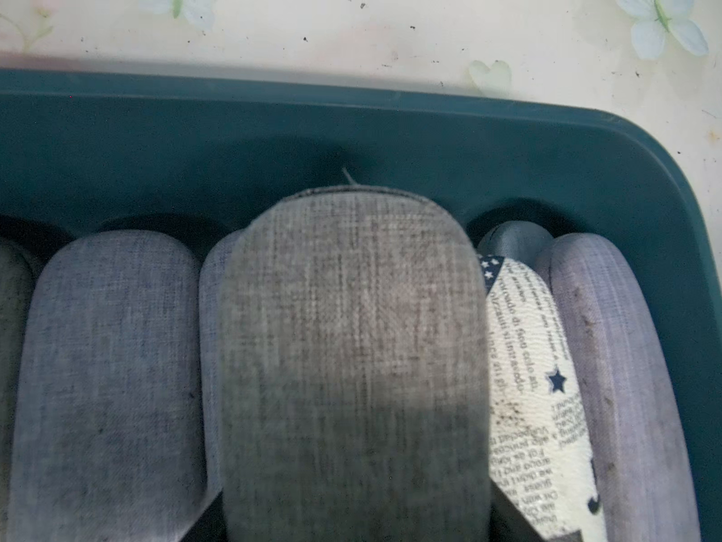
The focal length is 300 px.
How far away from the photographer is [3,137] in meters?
0.09

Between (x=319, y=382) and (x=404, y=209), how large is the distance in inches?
1.51

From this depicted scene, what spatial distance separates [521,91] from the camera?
0.21 m

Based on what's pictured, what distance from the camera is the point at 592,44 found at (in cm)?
23.2

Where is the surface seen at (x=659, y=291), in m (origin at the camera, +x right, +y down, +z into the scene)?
(0.123, 0.008, 0.124)

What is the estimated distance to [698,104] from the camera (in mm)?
251

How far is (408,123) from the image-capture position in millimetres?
99

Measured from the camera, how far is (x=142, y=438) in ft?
0.33

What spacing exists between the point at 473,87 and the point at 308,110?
0.512 feet

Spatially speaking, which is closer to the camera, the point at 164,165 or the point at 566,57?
the point at 164,165

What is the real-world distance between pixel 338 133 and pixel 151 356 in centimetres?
9.7

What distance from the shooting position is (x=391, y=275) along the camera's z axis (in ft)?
0.21

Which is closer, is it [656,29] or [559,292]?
[559,292]

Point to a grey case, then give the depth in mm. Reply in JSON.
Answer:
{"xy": [354, 352], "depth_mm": 60}

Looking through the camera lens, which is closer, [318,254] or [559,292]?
[318,254]

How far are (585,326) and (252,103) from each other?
137mm

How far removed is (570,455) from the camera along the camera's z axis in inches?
3.90

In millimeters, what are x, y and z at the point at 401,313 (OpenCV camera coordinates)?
(8, 8, 62)
